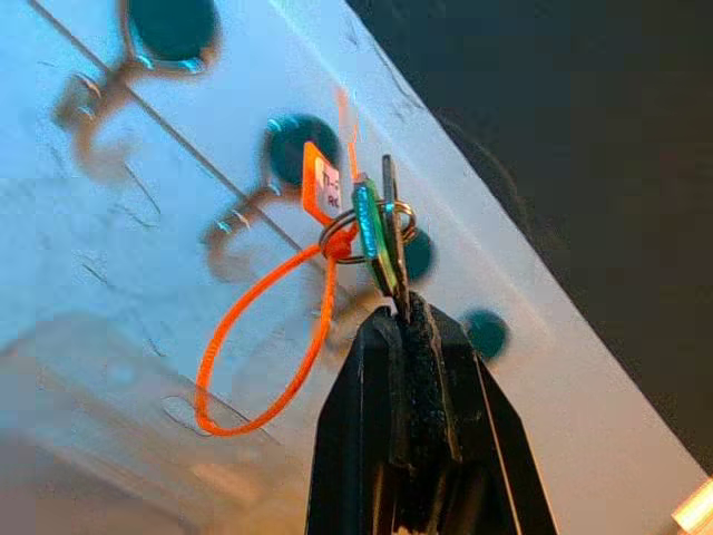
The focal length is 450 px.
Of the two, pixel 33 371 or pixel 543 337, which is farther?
pixel 543 337

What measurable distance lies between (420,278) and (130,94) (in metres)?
0.109

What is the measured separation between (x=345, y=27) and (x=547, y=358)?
14.8 centimetres

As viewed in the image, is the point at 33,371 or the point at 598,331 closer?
the point at 33,371

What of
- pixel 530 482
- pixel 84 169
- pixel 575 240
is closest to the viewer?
pixel 530 482

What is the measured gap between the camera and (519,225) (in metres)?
0.171

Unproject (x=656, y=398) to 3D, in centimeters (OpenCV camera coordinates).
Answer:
(13.8, 6.2, 20.6)

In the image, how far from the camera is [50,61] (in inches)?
4.82

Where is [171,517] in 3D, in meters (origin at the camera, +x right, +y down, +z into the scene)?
(-0.065, 0.089, 0.156)

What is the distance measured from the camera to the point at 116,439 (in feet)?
0.483

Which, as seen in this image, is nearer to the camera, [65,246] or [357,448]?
[357,448]

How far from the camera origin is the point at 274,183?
0.144 m

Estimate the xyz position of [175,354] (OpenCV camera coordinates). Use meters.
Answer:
(-0.060, 0.031, 0.150)

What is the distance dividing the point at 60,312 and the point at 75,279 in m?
0.011

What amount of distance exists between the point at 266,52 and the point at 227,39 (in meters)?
0.011

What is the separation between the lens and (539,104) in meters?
0.163

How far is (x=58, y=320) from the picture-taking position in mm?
138

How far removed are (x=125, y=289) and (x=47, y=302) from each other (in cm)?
2.2

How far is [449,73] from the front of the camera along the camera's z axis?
0.496ft

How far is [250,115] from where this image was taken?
0.137 m

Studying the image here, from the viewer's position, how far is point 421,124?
0.498 ft

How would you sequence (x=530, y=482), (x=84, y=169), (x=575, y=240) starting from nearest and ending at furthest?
(x=530, y=482)
(x=84, y=169)
(x=575, y=240)

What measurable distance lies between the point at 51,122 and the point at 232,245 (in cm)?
6.0
